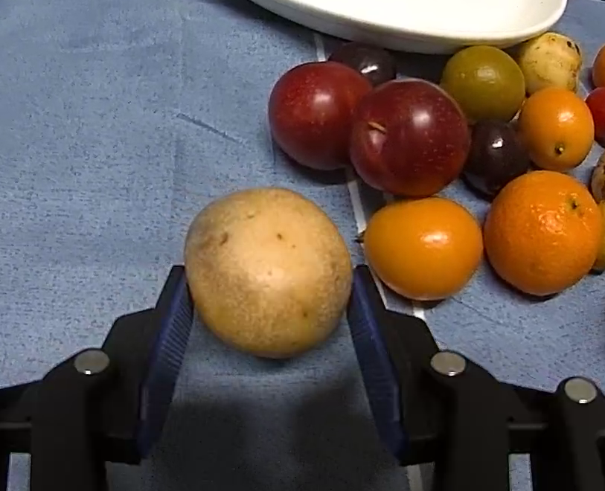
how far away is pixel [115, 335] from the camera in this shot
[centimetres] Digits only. 9.0
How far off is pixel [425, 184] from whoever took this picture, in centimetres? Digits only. 13.7
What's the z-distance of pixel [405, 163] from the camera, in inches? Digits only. 5.2
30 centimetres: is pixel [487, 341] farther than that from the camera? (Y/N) N
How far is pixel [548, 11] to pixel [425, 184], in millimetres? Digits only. 167
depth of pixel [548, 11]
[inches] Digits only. 8.2
